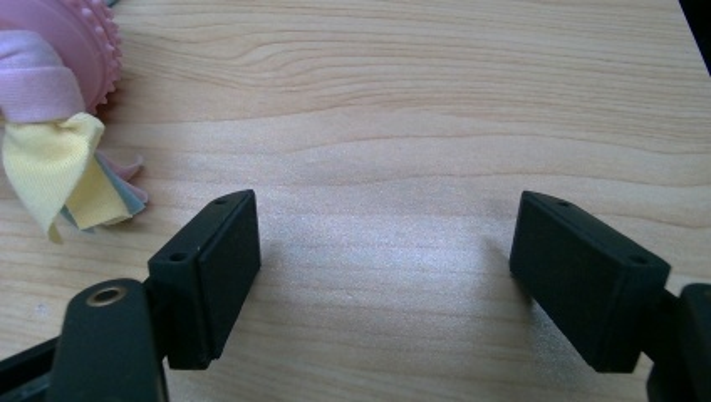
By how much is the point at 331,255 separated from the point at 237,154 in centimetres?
4.7

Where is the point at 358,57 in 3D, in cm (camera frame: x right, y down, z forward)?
(0.1, -5.6, 14.2)

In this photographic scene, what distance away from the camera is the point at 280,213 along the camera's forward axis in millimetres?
110

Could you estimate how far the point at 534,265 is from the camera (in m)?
0.082

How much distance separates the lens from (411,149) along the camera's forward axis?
0.397ft

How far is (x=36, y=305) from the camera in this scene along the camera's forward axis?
0.098 m

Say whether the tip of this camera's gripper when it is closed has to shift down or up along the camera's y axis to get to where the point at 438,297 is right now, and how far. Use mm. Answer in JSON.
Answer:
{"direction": "down", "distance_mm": 20}

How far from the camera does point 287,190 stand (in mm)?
114

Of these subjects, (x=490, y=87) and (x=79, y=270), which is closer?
(x=79, y=270)

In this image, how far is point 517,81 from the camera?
136 millimetres

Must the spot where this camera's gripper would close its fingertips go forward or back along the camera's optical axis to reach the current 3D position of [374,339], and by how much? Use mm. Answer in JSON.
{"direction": "back", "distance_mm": 19}

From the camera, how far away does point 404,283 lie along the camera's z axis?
100mm

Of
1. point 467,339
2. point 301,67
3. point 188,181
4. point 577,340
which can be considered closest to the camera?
point 577,340

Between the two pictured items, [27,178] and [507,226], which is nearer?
[27,178]

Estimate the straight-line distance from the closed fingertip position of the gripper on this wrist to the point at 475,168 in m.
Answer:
0.035

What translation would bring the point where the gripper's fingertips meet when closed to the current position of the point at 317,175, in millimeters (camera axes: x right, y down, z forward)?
(-21, -15, 4)

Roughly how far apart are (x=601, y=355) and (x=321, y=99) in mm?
108

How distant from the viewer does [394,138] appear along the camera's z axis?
0.123 metres

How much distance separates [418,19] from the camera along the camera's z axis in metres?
0.152

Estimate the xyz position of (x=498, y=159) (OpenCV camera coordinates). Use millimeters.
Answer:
(47, -13, 119)

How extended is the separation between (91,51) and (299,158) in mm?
66

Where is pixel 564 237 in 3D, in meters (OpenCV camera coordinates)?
(0.042, 0.007, 0.073)

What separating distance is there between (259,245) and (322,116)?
55 millimetres

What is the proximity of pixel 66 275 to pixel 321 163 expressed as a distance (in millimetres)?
79

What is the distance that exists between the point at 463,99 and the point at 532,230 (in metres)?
0.065

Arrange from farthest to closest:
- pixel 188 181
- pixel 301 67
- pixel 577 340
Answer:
pixel 301 67 > pixel 188 181 > pixel 577 340
